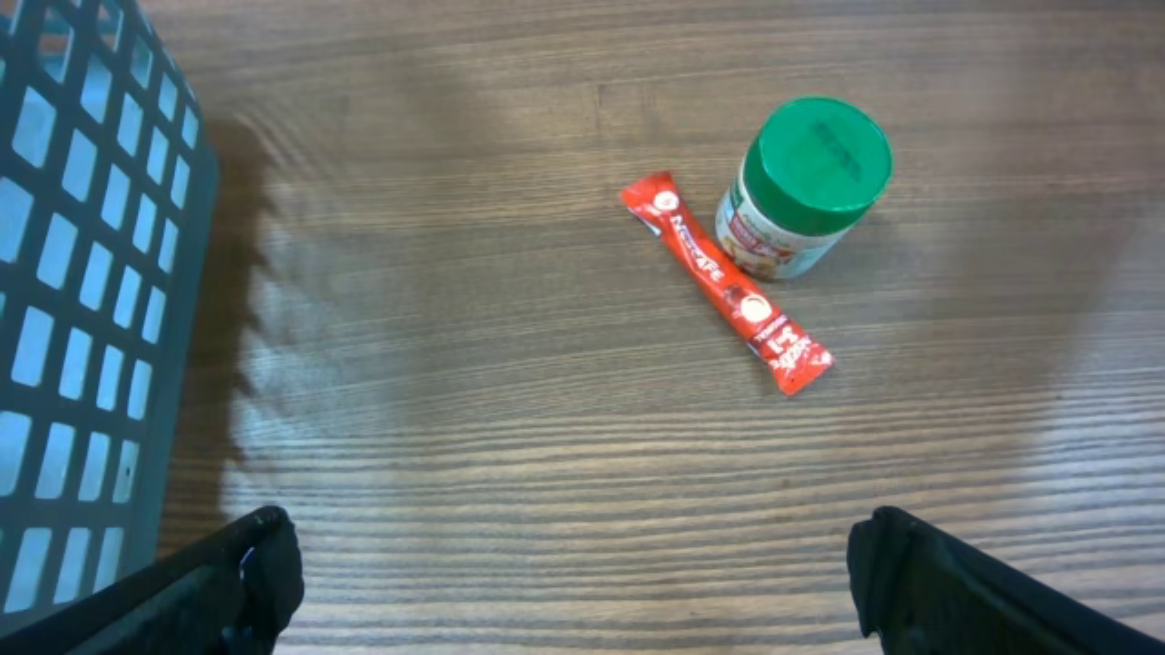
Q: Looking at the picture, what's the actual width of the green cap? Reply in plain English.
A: About 62 mm, judging by the image.
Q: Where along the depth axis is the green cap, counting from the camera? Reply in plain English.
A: It's about 282 mm away.
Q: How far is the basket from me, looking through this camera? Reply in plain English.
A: 241 mm from the camera.
